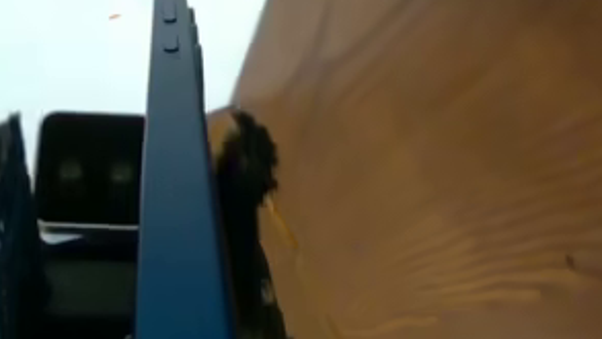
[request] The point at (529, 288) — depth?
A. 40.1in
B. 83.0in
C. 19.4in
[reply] C. 19.4in
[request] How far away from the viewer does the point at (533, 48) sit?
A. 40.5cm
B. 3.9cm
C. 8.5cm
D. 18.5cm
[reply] A. 40.5cm
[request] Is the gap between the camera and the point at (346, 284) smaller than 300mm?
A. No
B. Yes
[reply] A. No
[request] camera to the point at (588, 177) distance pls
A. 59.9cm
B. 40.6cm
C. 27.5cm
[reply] B. 40.6cm
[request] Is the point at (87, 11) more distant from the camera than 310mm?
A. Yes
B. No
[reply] A. Yes
